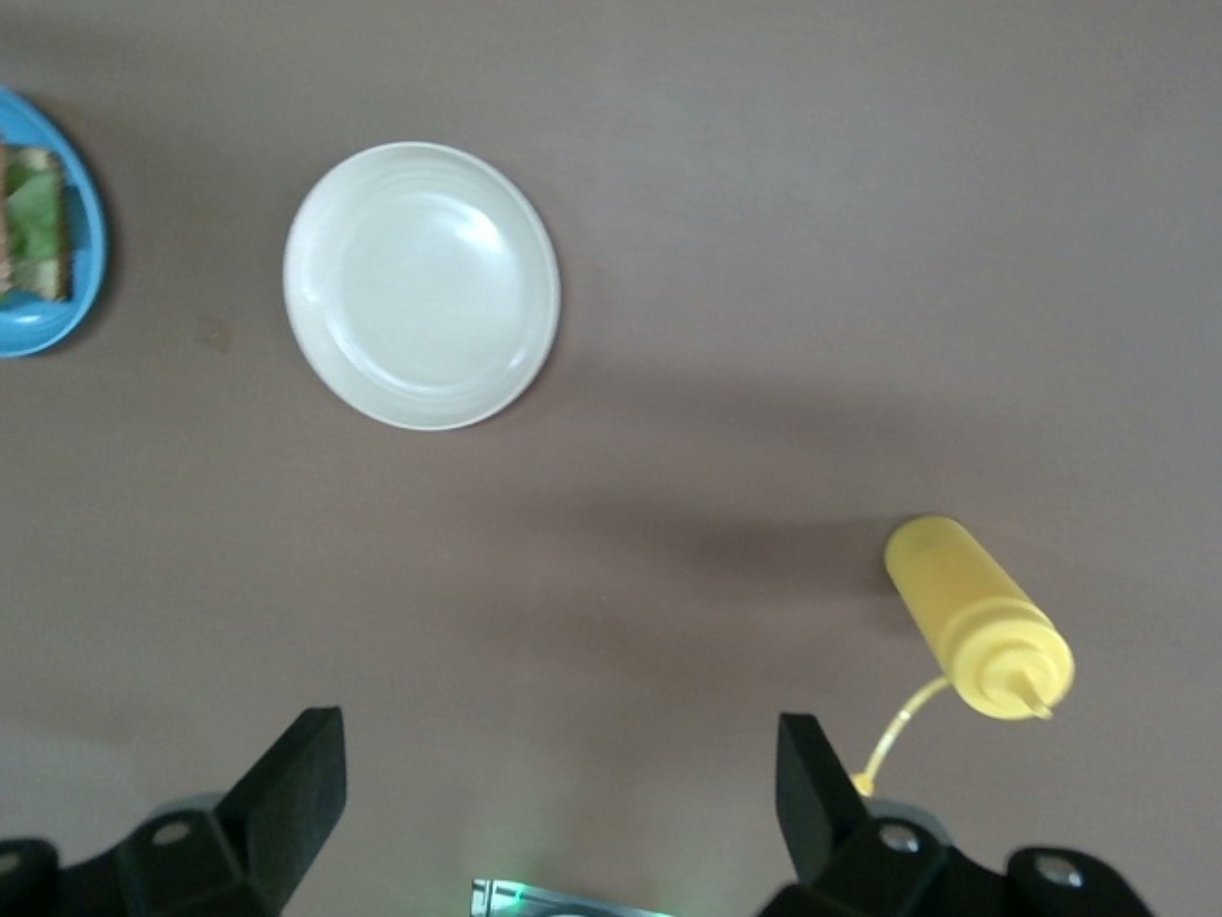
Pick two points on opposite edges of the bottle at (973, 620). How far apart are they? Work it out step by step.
True size ~ 6.4 cm
Edge pixels: (936, 655), (1015, 583)
Apparent size = sqrt((1015 - 936)**2 + (655 - 583)**2) = 107 px
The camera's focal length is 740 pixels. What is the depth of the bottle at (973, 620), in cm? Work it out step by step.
Depth = focal length * true size / apparent size = 740 * 6.4 / 107 = 44.3 cm
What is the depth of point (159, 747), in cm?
68.7
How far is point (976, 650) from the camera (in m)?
0.40
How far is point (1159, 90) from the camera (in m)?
0.46
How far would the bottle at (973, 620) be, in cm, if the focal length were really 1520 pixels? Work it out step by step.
Depth = focal length * true size / apparent size = 1520 * 6.4 / 107 = 90.9 cm
